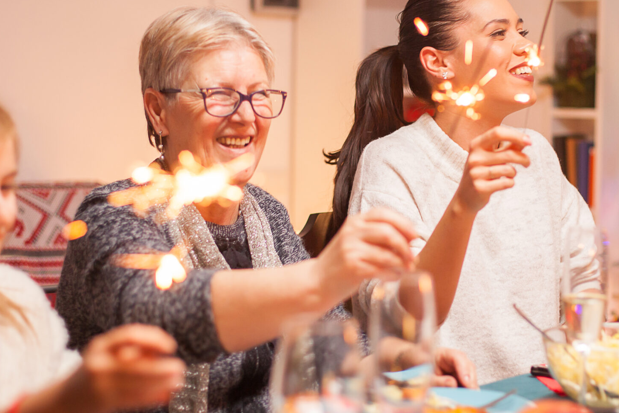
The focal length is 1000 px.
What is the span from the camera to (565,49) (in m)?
4.53

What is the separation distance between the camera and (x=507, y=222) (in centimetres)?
233

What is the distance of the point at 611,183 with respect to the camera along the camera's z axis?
440 cm

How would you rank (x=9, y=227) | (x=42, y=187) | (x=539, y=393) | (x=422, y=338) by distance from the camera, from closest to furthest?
(x=422, y=338) → (x=9, y=227) → (x=539, y=393) → (x=42, y=187)

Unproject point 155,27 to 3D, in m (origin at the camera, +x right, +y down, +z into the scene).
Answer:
(-0.29, -0.33, 1.89)

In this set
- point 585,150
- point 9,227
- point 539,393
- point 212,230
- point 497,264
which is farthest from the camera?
point 585,150

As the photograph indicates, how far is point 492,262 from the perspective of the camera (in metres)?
2.30

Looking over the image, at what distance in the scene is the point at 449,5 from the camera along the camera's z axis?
7.70 ft

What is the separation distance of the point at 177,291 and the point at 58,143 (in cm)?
259

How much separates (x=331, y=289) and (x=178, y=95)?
2.06 feet

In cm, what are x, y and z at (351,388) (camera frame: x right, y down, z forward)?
(4, 17, 92)

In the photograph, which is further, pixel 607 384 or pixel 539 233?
pixel 539 233

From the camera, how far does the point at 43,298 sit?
141 cm

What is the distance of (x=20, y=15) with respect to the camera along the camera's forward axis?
3777mm

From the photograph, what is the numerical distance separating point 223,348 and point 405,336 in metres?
0.44

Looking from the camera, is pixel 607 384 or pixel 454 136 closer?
pixel 607 384

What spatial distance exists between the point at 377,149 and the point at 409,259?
3.25ft

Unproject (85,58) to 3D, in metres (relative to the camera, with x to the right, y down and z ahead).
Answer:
(-0.86, -0.57, 3.94)

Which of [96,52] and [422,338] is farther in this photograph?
[96,52]

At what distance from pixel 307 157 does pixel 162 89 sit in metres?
2.58

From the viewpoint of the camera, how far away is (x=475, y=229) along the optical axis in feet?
7.62

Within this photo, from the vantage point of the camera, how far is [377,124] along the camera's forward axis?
2502 millimetres

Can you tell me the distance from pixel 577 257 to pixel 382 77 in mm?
1049
